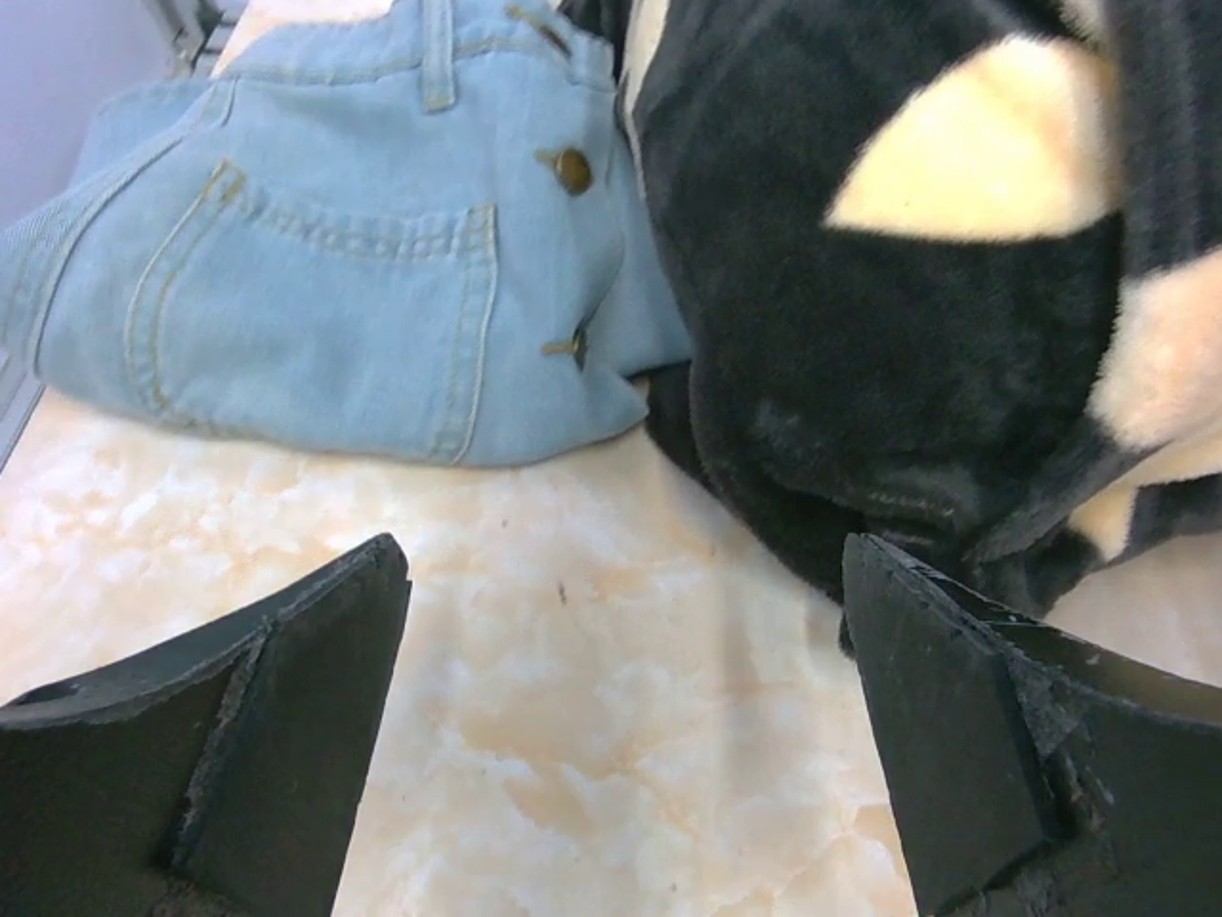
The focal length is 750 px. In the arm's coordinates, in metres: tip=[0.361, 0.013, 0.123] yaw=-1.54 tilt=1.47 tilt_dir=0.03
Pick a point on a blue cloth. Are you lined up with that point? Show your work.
Blue cloth: at (325, 247)
Where the gripper would land, going straight down: (621, 707)
Offset right in the image ≈ -0.117 m
Offset up in the image ≈ 0.160 m
Image right, in the arm's axes = (cos(yaw), sin(yaw)) = (cos(-1.54), sin(-1.54)) = (0.031, -1.000)
Image up, in the arm's axes = (-sin(yaw), cos(yaw)) = (1.000, 0.031)
Move = offset right × image right + offset up × image up = -0.117 × (0.031, -1.000) + 0.160 × (1.000, 0.031) = (0.156, 0.122) m
Target = tip + move = (0.361, 0.013) + (0.156, 0.122) = (0.517, 0.135) m
Length of the move = √(0.156² + 0.122²) = 0.198 m
Lined up (within 0.02 m)? 0.198 ≥ 0.02, so no
